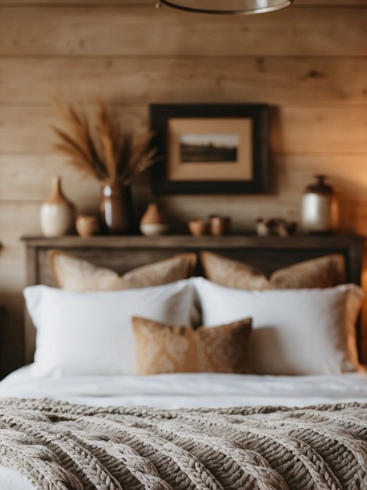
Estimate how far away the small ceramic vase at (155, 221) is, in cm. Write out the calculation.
Opposite edges: (153, 202), (153, 236)
Actual size ≈ 15.8 cm
Size in pixels = 236 - 202 = 34 px
Focal length ≈ 840 px
Depth = focal length * actual size / size in pixels = 840 * 15.8 / 34 = 390.4 cm
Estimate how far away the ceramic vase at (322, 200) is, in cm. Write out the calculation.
Opposite edges: (320, 174), (320, 232)
Actual size ≈ 26.6 cm
Size in pixels = 232 - 174 = 58 px
Depth = focal length * actual size / size in pixels = 840 * 26.6 / 58 = 385.2 cm
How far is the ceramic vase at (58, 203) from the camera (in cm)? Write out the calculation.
Opposite edges: (57, 176), (57, 237)
Actual size ≈ 28.1 cm
Size in pixels = 237 - 176 = 61 px
Depth = focal length * actual size / size in pixels = 840 * 28.1 / 61 = 387.0 cm
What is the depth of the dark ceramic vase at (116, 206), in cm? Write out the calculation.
Opposite edges: (114, 183), (118, 234)
Actual size ≈ 23.6 cm
Size in pixels = sqrt((118 - 114)^2 + (234 - 183)^2) = 51 px
Depth = focal length * actual size / size in pixels = 840 * 23.6 / 51 = 388.7 cm
